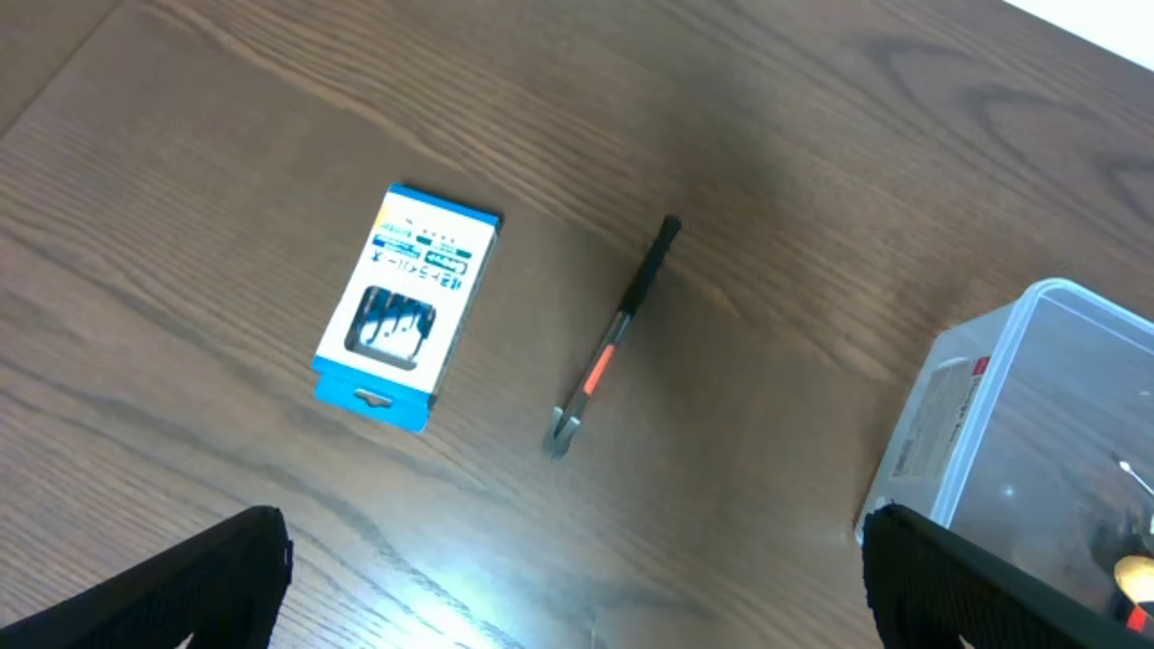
When the blue-and-white box at (x=393, y=327) is dragged toward the photo's centre, which side of it trails, left or right?
Answer:
left
If the blue-and-white box at (x=393, y=327) were knocked straight sideways toward the farther of the photo's left and right edges, which edge would it head for, left or right?
Answer:
right
